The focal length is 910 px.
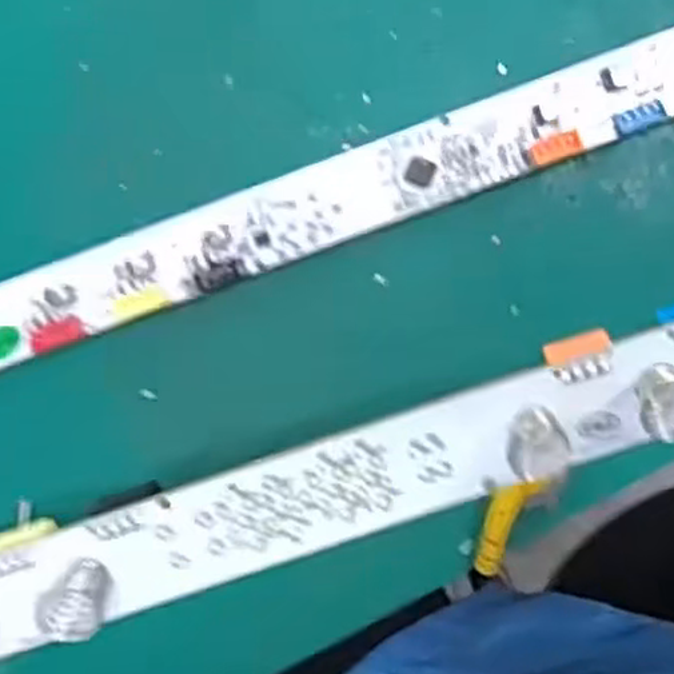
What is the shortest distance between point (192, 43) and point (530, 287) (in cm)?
11.8

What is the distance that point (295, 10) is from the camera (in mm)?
250

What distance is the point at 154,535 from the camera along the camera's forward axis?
0.19m

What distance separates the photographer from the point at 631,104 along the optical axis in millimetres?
219

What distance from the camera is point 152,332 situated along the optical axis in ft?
0.86

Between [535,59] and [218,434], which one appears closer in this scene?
[535,59]

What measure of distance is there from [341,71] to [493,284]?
7.3 centimetres

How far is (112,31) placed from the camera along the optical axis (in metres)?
0.26

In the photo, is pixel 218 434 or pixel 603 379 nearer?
pixel 603 379

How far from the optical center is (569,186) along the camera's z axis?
0.778 feet

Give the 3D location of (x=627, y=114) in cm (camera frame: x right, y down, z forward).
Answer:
(7.4, -5.6, 21.9)

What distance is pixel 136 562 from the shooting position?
19.3 centimetres

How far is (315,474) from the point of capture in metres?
0.18

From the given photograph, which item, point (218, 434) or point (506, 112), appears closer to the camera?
point (506, 112)

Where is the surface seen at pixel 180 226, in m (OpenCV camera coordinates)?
(-0.042, -0.031, 0.250)

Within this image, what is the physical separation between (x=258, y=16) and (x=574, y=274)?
11.5 cm

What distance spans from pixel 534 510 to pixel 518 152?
95mm

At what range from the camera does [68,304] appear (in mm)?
259

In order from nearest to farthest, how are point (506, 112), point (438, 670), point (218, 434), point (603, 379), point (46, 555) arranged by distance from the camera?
point (603, 379) < point (46, 555) < point (506, 112) < point (218, 434) < point (438, 670)

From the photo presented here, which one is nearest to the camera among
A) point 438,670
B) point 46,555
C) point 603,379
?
point 603,379

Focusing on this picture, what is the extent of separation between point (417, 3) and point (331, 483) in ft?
0.44

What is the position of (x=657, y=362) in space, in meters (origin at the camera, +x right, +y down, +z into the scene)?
(0.060, 0.005, 0.168)

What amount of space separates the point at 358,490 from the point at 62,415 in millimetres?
123
